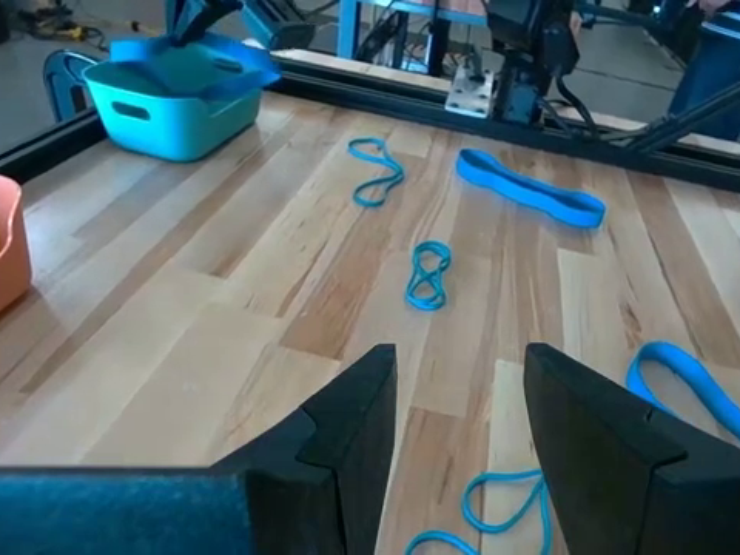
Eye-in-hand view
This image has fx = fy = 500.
How far do I need to slide sideways to line up with the teal basket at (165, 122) in millimeters? Answer in a sentence.
Answer:
Laterally, the teal basket lies away from the gripper tips by 212 mm left.
Question for the scene: gripper goes 200 mm ahead in its facing direction — is the teal basket still beyond it? True or false?
Answer:
True
